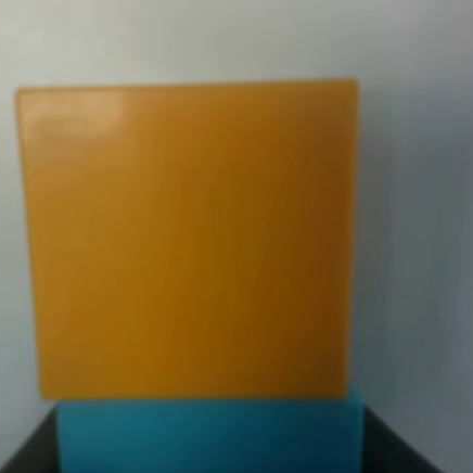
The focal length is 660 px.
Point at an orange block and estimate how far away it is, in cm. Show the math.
Position in the image: (190, 206)
Opposite edges: (29, 243), (350, 238)
Span in the image = sqrt((350 - 29)^2 + (243 - 238)^2) = 321 px
Real span ≈ 4.5 cm
Distance = focal length * real span / span in the image = 660 * 4.5 / 321 = 9.3 cm
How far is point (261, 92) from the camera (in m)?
0.09
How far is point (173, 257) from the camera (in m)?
0.09
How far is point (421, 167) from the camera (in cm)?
12.1
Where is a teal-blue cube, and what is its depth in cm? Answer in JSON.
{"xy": [245, 460], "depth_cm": 10.2}
